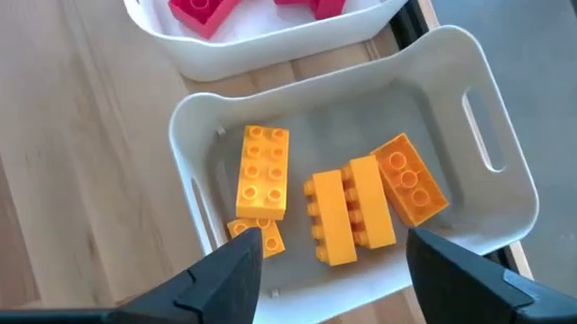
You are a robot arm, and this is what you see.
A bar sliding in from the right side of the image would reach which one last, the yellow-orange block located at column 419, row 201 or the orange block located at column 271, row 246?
the orange block
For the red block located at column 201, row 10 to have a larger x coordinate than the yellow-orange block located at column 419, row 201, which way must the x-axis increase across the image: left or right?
left
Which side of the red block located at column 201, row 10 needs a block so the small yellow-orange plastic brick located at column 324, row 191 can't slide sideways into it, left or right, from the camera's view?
right
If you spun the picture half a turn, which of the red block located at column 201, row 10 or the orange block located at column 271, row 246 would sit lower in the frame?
the red block
